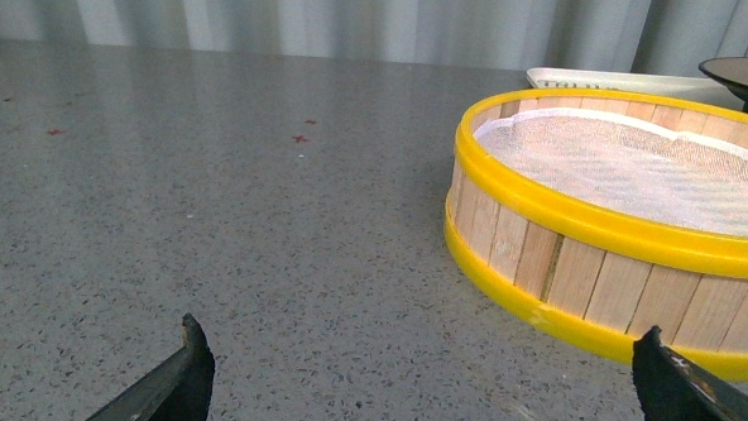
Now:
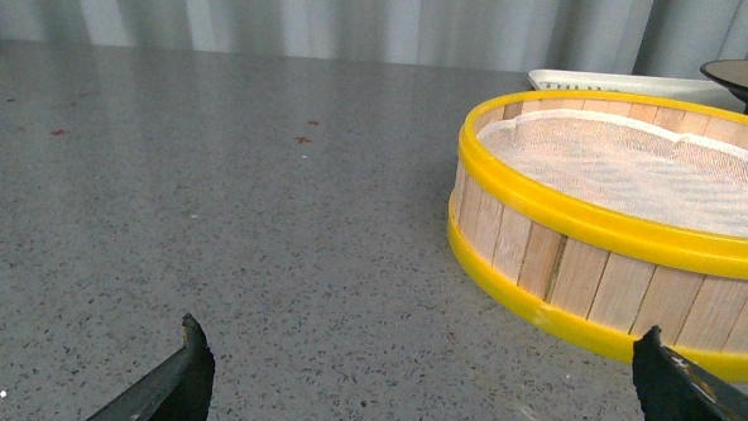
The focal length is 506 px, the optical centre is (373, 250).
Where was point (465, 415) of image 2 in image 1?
[461, 415]
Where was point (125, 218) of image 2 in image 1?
[121, 218]
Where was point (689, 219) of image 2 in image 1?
[686, 217]
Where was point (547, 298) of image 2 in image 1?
[544, 298]
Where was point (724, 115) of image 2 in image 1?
[722, 113]
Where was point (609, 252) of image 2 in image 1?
[606, 251]
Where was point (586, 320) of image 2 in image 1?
[583, 320]
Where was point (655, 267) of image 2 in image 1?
[651, 266]
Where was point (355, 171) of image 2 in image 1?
[352, 170]
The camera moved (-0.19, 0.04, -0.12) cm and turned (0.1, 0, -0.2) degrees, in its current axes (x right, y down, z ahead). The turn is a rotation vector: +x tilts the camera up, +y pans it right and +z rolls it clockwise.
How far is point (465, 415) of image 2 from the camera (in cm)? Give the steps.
Same point in image 1: (461, 415)
Lens distortion: small
With the camera's turn undone = (461, 415) rotated by (-0.1, 0, 0.2) degrees = (460, 416)
Parallax in x = 460 - 465 = -5 px, too small to triangulate
Estimated depth: about 19.1 cm
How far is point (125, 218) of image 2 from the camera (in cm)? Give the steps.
Same point in image 1: (121, 218)
Lens distortion: small
With the camera's turn undone = (121, 218) rotated by (-0.1, 0, 0.2) degrees = (121, 218)
Parallax in x = 121 - 125 = -4 px, too small to triangulate
Estimated depth: about 30.8 cm
